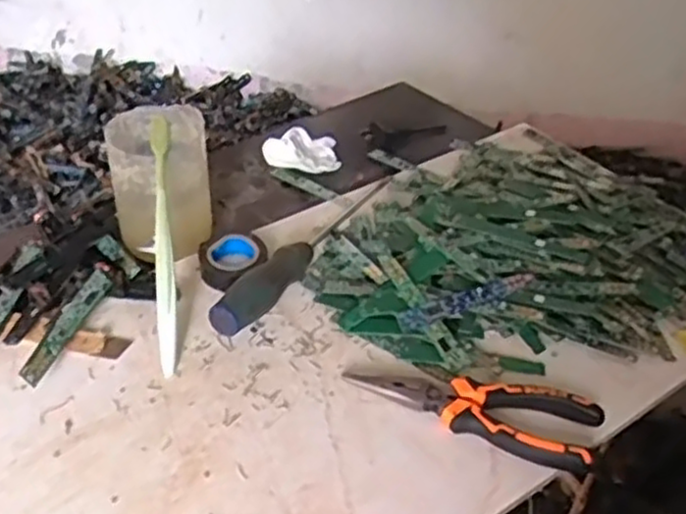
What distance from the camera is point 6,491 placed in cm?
42.1

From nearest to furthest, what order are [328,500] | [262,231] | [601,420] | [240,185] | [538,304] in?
[328,500] < [601,420] < [538,304] < [262,231] < [240,185]

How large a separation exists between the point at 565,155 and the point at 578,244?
0.168m

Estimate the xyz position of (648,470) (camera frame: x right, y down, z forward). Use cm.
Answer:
(35.9, 25.1, 91.7)

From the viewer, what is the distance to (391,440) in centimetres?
46.9

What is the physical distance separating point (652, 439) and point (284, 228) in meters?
0.580

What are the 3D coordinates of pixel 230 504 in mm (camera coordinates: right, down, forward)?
(-64, 141, 429)

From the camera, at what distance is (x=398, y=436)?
18.68 inches

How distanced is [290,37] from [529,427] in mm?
1038

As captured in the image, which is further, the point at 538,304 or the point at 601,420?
the point at 538,304

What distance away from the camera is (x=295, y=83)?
140.8 cm

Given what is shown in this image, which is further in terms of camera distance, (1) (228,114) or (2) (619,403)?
(1) (228,114)

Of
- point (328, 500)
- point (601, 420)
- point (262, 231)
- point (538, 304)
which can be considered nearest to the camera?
point (328, 500)

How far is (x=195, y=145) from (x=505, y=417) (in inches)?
11.58

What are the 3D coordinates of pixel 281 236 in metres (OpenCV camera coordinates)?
(-0.050, -0.016, 0.617)

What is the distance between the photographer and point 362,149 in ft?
2.399

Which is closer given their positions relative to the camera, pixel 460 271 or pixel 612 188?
pixel 460 271

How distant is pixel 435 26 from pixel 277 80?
0.994 feet

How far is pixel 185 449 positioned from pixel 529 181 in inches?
14.36

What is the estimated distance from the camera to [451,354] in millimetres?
522

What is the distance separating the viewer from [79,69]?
146.6 cm

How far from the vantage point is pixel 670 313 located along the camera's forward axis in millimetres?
560

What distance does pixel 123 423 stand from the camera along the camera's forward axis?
0.465 m
